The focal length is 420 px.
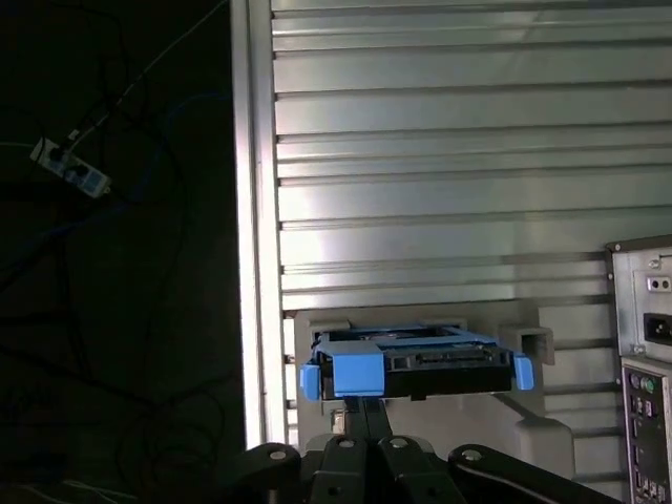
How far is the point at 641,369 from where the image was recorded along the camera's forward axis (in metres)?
0.34

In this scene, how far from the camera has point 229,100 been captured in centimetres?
121.8

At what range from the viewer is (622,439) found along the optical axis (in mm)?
369

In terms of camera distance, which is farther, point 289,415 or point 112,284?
point 112,284

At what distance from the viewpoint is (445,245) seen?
0.38 metres

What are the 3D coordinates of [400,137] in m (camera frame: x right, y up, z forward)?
(0.059, 0.111, 0.381)

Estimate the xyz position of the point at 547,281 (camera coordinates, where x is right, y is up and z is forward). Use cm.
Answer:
(19.3, -2.2, 37.7)

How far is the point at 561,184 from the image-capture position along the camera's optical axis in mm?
382

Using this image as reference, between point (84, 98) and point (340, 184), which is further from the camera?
point (84, 98)

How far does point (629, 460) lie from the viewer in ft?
1.17

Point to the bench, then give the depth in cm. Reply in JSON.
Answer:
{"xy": [441, 158], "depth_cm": 38.1}

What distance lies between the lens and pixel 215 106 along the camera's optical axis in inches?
47.86

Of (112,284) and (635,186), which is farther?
(112,284)

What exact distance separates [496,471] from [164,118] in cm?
131.6

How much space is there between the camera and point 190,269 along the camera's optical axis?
46.68 inches

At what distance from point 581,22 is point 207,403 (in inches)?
46.15

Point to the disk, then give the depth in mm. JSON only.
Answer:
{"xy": [441, 370], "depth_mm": 217}

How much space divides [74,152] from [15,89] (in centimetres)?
24.6

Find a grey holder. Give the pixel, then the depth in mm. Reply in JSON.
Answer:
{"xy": [530, 341], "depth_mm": 351}
